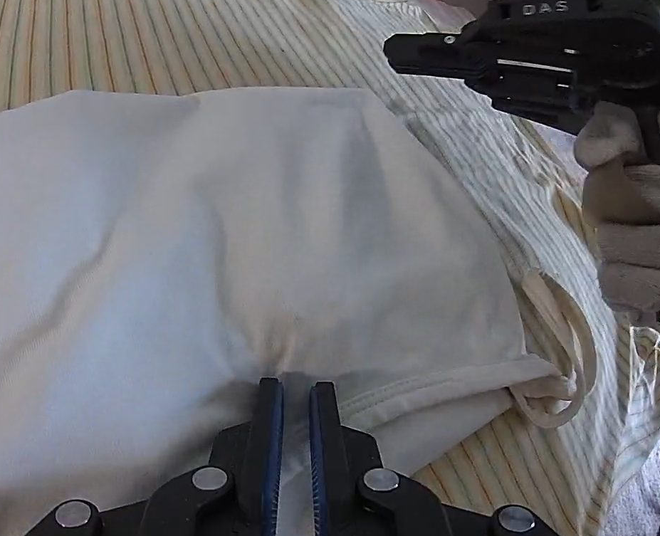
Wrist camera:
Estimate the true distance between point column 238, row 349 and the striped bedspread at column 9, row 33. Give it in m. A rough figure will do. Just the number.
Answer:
0.19
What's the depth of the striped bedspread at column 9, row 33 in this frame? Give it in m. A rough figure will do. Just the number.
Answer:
0.15
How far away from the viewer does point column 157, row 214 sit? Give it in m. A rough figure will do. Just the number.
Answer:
0.13
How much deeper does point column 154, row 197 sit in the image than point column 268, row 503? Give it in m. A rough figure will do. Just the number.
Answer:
0.06
